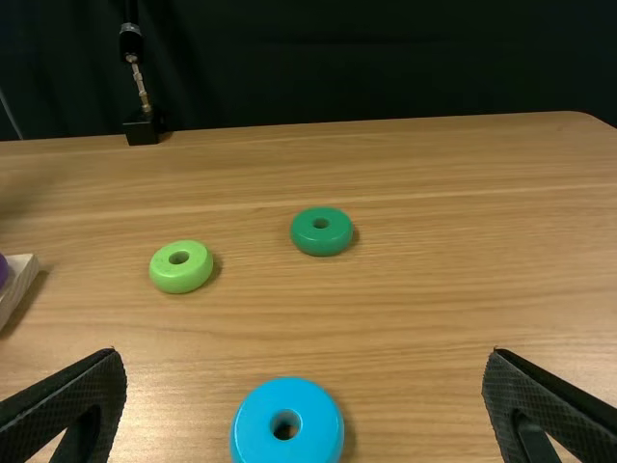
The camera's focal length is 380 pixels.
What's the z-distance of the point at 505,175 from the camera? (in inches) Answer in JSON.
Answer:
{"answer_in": 17}
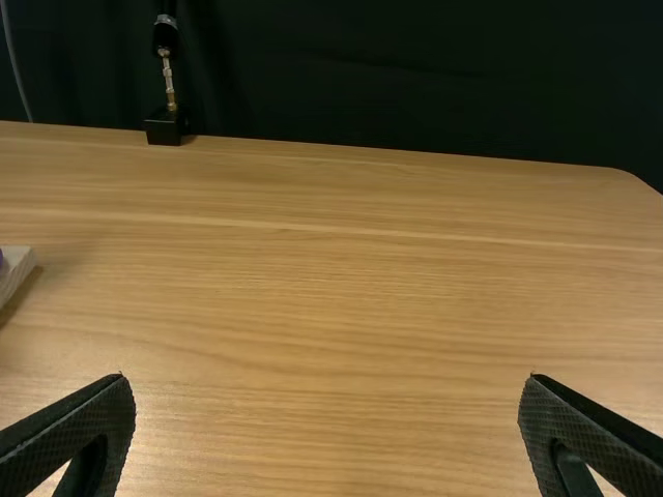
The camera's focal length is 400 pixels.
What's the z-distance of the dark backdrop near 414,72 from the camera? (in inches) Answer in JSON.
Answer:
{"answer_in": 25}
